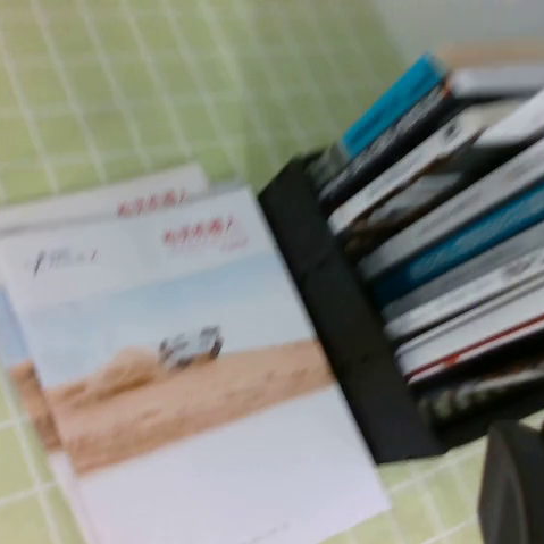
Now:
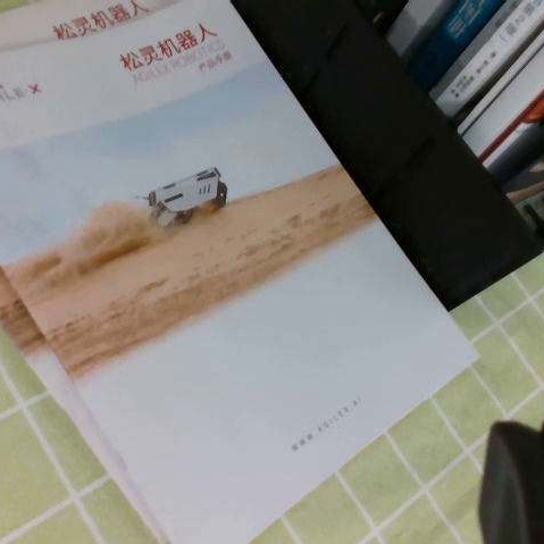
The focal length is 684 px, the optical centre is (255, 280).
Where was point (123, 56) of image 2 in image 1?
[164, 233]
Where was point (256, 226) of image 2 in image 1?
[236, 377]
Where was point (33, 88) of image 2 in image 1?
[93, 253]
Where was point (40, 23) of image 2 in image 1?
[107, 200]
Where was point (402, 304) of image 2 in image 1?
[337, 456]
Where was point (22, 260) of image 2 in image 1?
[57, 386]
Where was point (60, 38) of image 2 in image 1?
[121, 214]
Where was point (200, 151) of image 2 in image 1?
[207, 312]
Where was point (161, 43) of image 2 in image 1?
[196, 226]
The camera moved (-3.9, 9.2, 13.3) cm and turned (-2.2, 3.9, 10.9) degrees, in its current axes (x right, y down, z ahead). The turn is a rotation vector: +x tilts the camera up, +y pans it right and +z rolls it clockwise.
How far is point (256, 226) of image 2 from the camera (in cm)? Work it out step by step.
Match in image 1: (236, 377)
Lens distortion: small
With the camera's turn undone = (236, 377) rotated by (2.2, -3.9, -10.9) degrees = (206, 357)
Parallax in y = 357 - 226 = 131 px
Pixels from centre = 357 - 280 = 77 px
Depth = (focal length * move down - pixels from centre * move ahead) / parallax = (684 * 9.2 - 77 * 13.3) / 131 = (6292.8 - 1024.1) / 131 = 5268.7 / 131 = 40.2 cm
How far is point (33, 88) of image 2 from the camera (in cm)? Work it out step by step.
Match in image 1: (93, 253)
Lens distortion: small
With the camera's turn undone = (93, 253) rotated by (2.2, -3.9, -10.9) degrees = (38, 262)
Parallax in y = 262 - 88 = 174 px
Pixels from centre = 262 - 280 = -18 px
Depth = (focal length * move down - pixels from centre * move ahead) / parallax = (684 * 9.2 - (-18) * 13.3) / 174 = (6292.8 - (-239.4)) / 174 = 6532.2 / 174 = 37.5 cm
